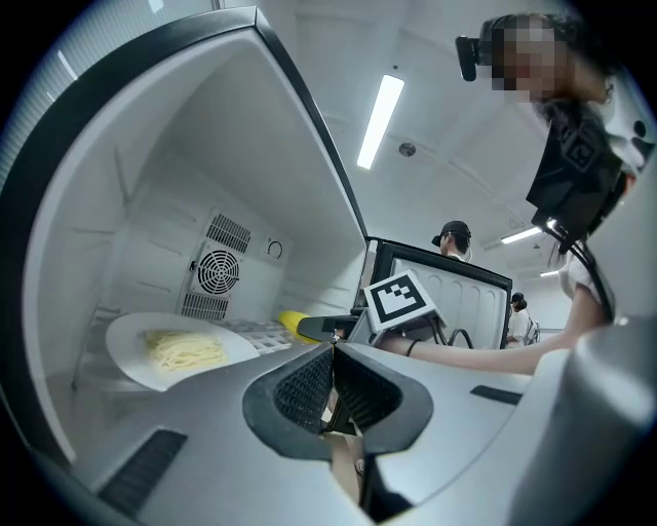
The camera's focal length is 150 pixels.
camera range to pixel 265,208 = 0.3 meters
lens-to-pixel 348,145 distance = 2.3 meters
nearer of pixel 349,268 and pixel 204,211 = pixel 204,211
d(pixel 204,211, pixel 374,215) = 3.0 meters
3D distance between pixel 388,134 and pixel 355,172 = 1.0 meters
